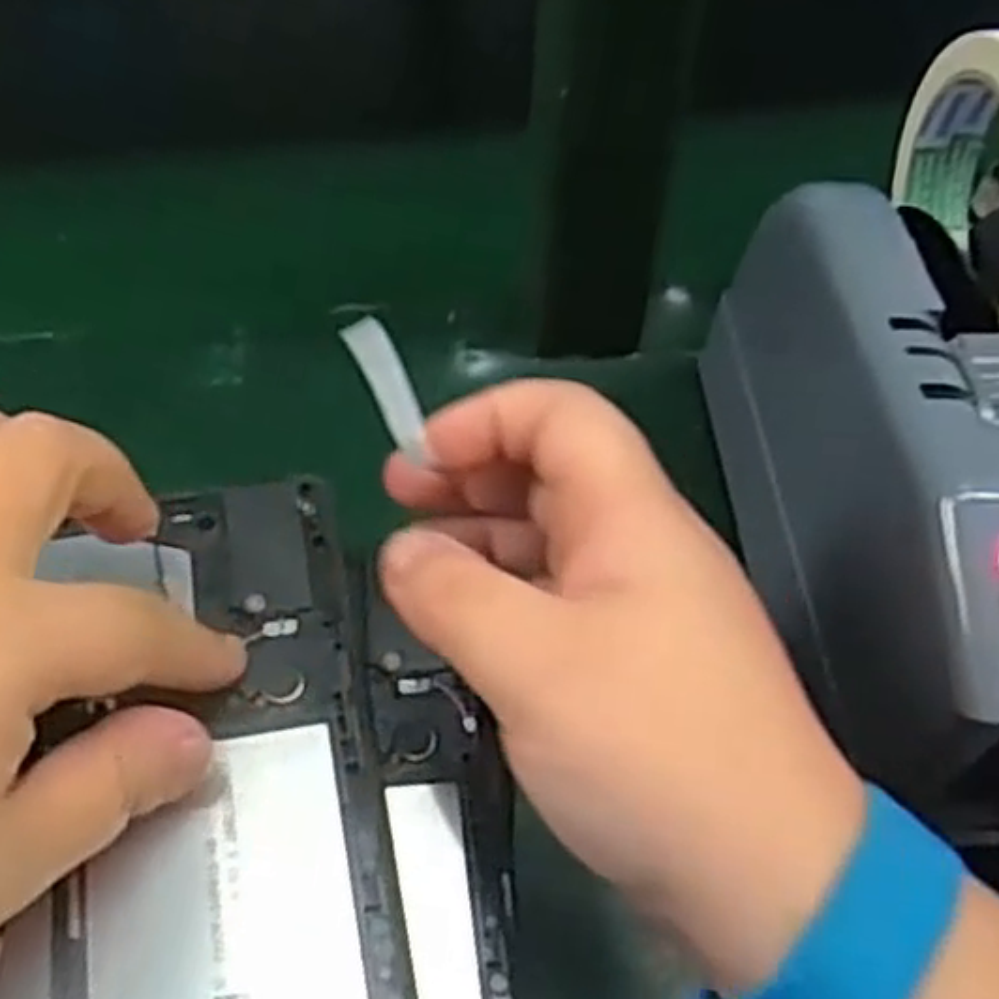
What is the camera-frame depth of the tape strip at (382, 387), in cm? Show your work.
Edge pixels: (357, 319), (428, 462)
Actual size parallel to the image plane: about 3.6 cm
Apparent size = sqrt((428 - 357)^2 + (462 - 319)^2) = 160 px
Focal length: about 1230 px
Depth = focal length * actual size / apparent size = 1230 * 3.6 / 160 = 27.7 cm
